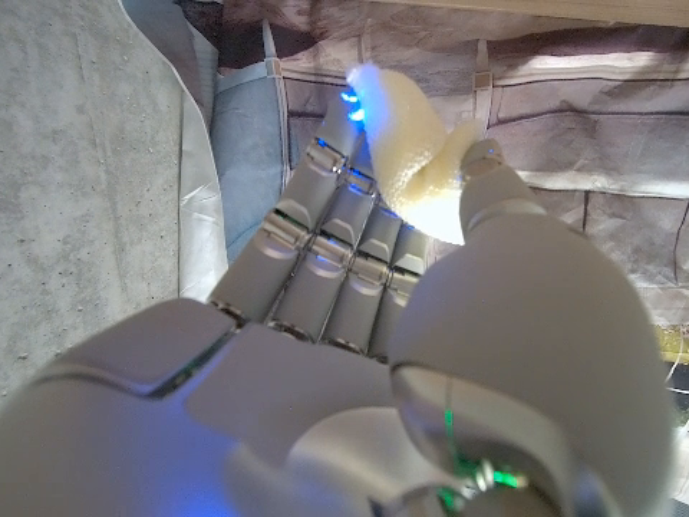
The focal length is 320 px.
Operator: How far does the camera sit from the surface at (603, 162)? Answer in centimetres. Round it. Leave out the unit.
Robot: 51
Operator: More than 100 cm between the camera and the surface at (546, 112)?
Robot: no
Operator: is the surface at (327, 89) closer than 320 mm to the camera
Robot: no
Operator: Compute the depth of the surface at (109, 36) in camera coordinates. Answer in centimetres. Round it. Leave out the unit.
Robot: 47
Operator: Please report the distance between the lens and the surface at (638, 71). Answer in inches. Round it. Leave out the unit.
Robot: 18
